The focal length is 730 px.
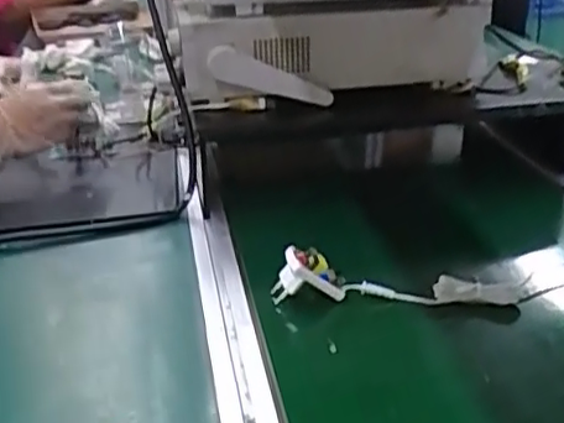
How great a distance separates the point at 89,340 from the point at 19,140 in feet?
1.138

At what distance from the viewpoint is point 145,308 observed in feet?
2.178

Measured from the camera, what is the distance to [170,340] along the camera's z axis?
60.7 centimetres

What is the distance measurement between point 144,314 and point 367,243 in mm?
711

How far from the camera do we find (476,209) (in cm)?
112.9

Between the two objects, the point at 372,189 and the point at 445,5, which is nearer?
the point at 445,5

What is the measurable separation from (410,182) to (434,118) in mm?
382

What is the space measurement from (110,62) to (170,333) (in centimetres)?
90.4

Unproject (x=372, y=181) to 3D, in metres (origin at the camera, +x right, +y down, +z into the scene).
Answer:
(0.159, -0.053, 1.270)

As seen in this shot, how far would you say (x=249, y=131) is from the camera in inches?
34.01

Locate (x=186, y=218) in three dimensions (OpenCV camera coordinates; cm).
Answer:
(-10.7, 0.8, 82.7)

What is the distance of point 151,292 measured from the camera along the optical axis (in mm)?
686

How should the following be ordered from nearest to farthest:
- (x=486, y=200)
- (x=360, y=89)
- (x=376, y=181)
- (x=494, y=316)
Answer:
(x=494, y=316) → (x=360, y=89) → (x=486, y=200) → (x=376, y=181)

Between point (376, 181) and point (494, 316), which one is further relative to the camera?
point (376, 181)

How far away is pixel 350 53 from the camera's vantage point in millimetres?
877

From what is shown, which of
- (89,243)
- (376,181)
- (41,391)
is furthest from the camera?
(376,181)

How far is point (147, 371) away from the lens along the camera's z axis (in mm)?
585

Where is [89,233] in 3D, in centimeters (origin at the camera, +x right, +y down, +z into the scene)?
(-20.8, 2.3, 80.1)

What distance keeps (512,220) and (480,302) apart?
1.436 ft

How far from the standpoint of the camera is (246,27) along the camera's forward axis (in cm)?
82.7

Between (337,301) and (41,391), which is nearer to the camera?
(41,391)

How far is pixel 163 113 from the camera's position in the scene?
1.042 meters

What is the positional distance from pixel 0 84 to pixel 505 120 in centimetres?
76.4
